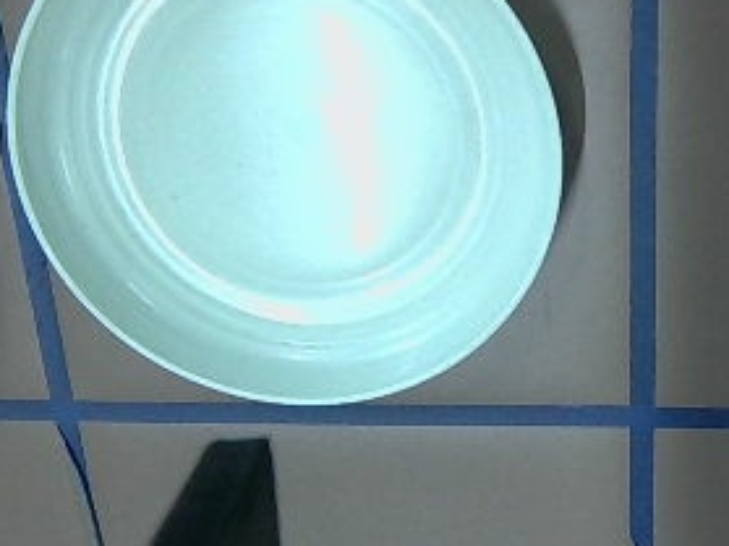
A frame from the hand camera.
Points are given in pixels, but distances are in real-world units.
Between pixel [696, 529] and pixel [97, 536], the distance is 25.6 centimeters.
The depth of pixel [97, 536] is 56.1 centimeters.
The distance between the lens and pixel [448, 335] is 45.9 centimeters.
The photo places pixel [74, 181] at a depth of 46.8 centimeters.
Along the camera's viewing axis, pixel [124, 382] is 52.2 centimeters out.
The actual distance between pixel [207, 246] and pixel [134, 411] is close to 9.0 centimeters.
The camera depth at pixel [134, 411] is 52.8 centimeters.
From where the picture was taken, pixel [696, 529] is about 49.8 centimeters away.
